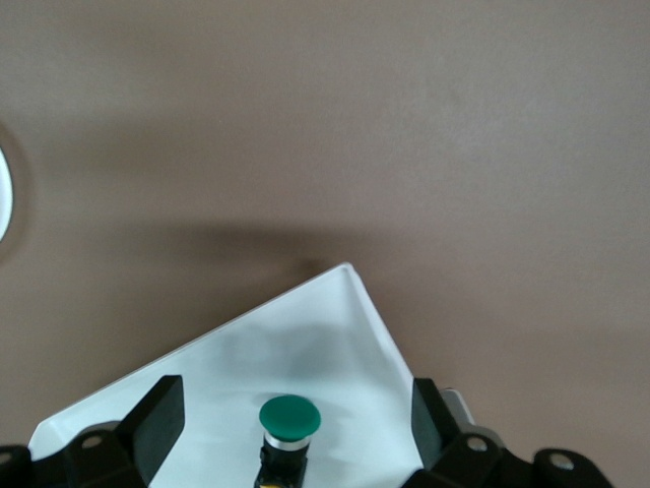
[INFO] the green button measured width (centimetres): 3.2
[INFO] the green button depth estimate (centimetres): 24.3
